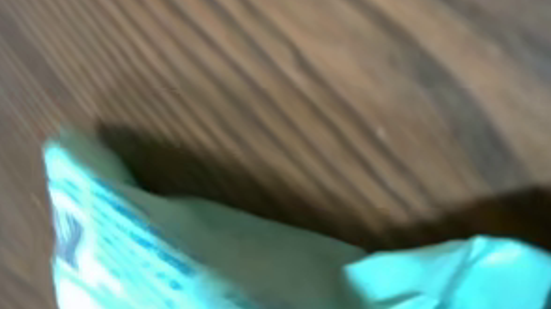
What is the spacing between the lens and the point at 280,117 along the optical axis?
10.7 centimetres

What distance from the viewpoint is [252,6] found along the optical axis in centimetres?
10.7

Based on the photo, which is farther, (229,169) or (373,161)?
(229,169)

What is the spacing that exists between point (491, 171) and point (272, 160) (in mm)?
43

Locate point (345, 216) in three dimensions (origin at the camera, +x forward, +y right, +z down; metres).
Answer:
(0.101, 0.012, 0.010)

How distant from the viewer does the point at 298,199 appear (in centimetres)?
10.8

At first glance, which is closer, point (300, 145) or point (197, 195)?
point (300, 145)

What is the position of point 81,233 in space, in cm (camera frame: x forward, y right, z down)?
(13.1, -4.2, 1.7)

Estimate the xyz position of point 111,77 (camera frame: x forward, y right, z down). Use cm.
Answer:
(14.7, -3.9, -1.8)

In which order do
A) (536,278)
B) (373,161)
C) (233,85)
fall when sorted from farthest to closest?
(233,85), (373,161), (536,278)

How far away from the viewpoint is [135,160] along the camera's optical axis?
0.480 ft

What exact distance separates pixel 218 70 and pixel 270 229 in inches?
1.26

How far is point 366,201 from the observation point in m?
0.097

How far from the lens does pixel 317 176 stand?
0.340 ft

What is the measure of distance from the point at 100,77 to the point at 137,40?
2.1 centimetres

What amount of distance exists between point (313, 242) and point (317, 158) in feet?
0.048

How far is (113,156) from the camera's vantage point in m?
0.148

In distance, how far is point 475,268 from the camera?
0.074 metres

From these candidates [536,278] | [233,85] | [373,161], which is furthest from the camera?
[233,85]

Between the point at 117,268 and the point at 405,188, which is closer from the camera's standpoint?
the point at 405,188

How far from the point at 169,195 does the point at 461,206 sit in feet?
0.245

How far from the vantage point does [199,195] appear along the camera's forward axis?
130 mm
